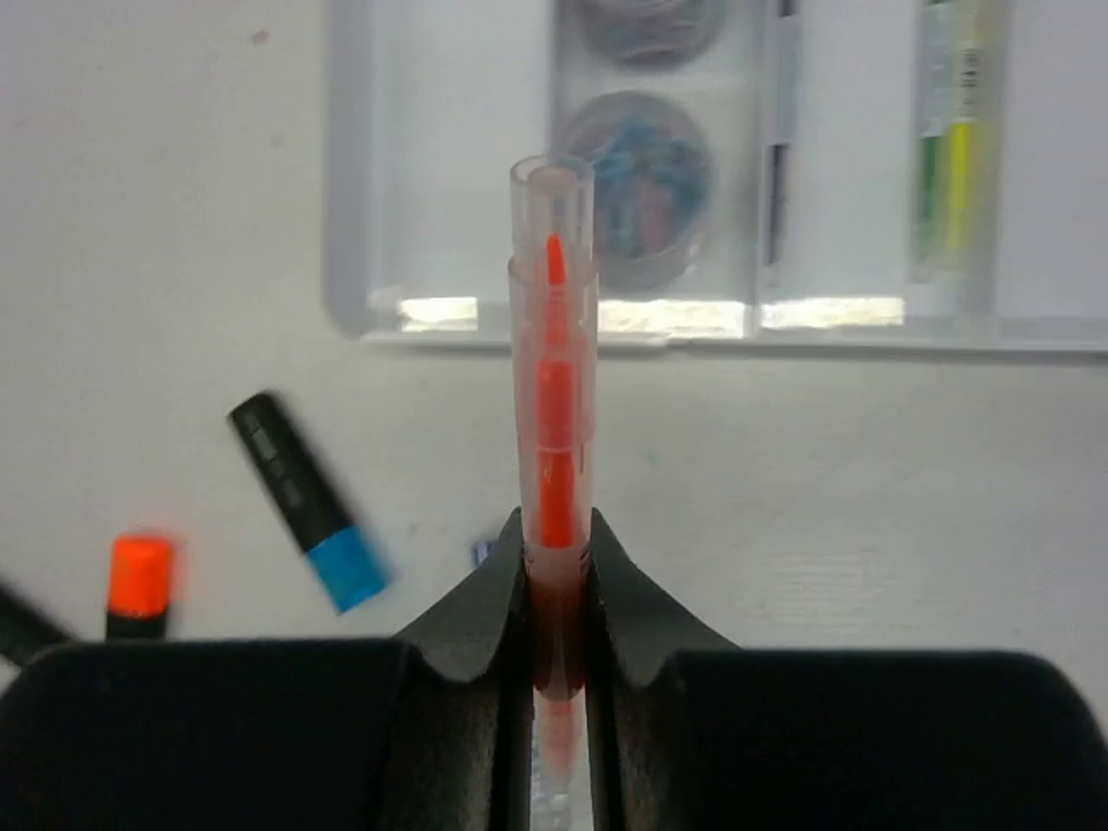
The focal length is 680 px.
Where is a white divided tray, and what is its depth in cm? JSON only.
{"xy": [452, 90], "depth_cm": 29.0}
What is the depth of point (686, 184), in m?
0.233
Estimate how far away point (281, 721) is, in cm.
3.2
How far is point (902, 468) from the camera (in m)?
0.277
